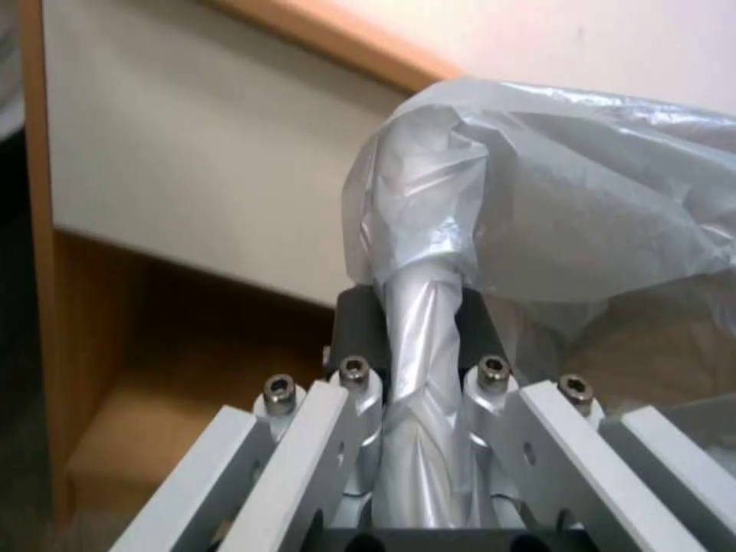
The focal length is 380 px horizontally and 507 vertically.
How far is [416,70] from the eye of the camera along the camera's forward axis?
0.766 feet

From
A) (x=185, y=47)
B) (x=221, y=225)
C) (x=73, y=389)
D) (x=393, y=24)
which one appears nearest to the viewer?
(x=185, y=47)

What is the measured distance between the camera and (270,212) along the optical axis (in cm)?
27.8

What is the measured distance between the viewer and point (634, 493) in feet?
0.20

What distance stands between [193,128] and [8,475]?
0.41m

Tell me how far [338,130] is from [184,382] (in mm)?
364

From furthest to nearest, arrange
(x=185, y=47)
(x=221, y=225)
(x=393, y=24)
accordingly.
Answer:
(x=393, y=24) → (x=221, y=225) → (x=185, y=47)

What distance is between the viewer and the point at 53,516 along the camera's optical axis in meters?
0.40

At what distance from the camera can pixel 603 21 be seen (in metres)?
0.57

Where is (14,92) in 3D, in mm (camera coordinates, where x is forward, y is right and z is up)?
(311, -297, 115)

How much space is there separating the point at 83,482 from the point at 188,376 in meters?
0.14

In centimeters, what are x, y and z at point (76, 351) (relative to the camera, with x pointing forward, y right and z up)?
(35.1, -27.8, -5.4)

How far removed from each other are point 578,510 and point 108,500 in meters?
0.50

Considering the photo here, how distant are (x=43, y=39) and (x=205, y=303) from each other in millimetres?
404

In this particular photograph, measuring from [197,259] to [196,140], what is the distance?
0.07 meters

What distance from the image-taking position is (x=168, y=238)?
278mm

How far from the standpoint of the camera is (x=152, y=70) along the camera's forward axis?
233 millimetres

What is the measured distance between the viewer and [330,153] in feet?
0.87

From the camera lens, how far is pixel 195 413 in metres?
0.46

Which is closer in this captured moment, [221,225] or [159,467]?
[221,225]

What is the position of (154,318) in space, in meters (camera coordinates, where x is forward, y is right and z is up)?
(0.535, -0.309, -0.047)

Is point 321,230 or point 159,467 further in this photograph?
point 159,467

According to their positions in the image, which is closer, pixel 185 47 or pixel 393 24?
pixel 185 47
